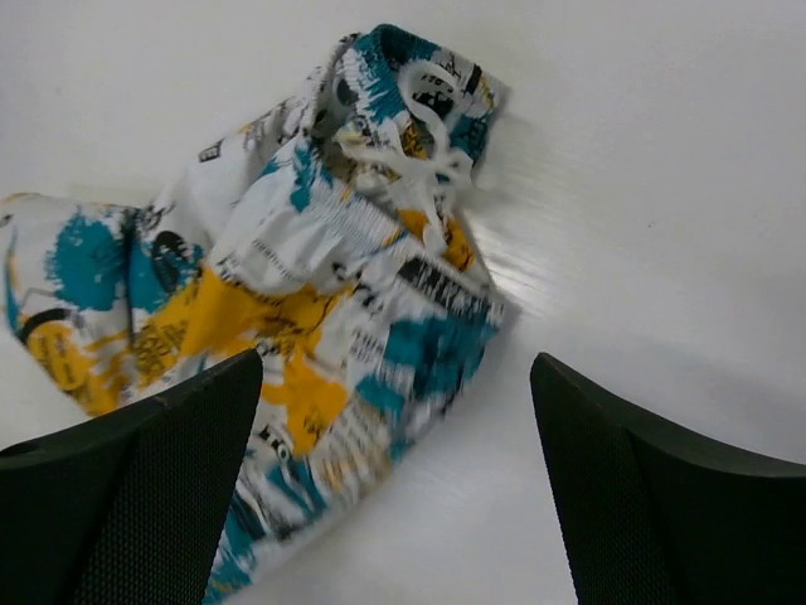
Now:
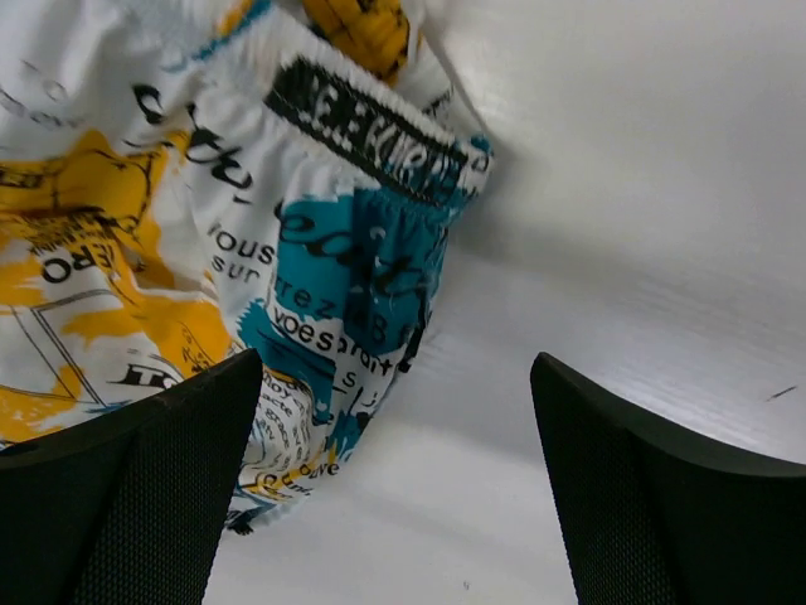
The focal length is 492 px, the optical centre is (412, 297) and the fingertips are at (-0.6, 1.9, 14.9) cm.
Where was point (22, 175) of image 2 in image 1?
[273, 300]
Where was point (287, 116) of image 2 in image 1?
[406, 280]
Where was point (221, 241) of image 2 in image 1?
[357, 339]
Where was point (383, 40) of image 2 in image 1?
[456, 256]
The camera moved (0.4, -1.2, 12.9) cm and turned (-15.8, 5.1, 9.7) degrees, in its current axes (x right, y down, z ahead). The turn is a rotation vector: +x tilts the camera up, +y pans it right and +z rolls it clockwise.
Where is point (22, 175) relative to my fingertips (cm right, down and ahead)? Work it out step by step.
In image 1: (273, 300)
Lens distortion: small
Corrected for the turn = (273, 300) rotated by (15.8, -5.1, -9.7) degrees = (210, 189)
Shift in x = 210 - 22 = 188 px
Pixels from centre = 210 - 412 = -202 px
Depth = (focal length * move right - pixels from centre * move ahead) / shift = (492 * 0.4 - (-202) * 12.9) / 188 = (196.8 - (-2605.8)) / 188 = 2802.6 / 188 = 14.9 cm
Right of the camera ≈ -12.0 cm
Down from the camera ≈ -3.7 cm
From the fingertips = (right, down, depth) - fingertips = (-12.0, -3.7, 14.9) - (-0.6, 1.9, 14.9) = (-11.4, -5.6, 0.0) cm
Between the fingers? no
